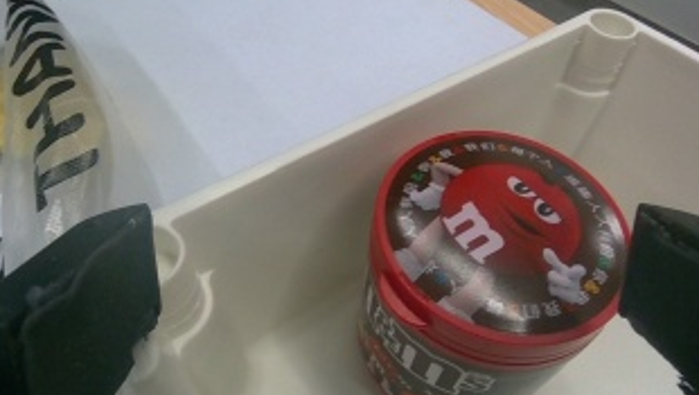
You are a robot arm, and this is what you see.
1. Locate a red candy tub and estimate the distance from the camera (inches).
(494, 271), 4.4 in
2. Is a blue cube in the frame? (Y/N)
N
